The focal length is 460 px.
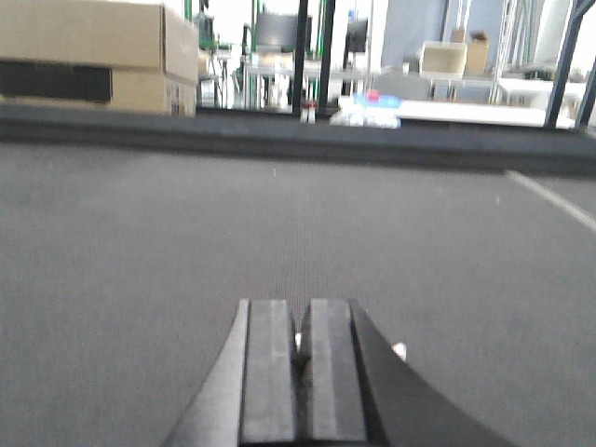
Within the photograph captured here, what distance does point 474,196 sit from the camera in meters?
0.784

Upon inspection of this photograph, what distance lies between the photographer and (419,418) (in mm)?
75

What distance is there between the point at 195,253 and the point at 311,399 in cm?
46.0

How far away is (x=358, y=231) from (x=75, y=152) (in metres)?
0.624

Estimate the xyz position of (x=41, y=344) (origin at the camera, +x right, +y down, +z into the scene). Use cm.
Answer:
(-20.1, 10.6, 36.5)

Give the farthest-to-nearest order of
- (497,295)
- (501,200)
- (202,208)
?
(501,200)
(202,208)
(497,295)

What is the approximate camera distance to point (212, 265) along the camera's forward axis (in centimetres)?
50.3

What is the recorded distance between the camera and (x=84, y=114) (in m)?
0.948

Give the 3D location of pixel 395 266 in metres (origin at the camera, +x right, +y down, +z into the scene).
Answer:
(0.111, 0.065, 0.522)

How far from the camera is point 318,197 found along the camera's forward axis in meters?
0.740

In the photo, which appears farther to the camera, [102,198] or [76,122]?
[76,122]

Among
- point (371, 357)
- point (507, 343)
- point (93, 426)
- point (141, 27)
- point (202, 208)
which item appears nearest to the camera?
point (371, 357)

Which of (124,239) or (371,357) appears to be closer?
(371,357)

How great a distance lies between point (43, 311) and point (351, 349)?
0.391 meters

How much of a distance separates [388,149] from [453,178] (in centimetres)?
14.3

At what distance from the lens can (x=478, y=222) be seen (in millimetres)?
671

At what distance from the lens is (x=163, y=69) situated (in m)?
0.953

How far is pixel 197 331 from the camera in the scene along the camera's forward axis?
39.0 centimetres

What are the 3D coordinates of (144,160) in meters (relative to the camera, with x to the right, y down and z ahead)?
(-0.295, -0.095, 0.897)

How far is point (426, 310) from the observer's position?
17.24 inches

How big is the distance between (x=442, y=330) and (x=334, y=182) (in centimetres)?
44.3

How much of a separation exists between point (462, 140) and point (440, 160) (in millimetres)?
57

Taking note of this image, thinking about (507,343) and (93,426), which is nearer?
(93,426)
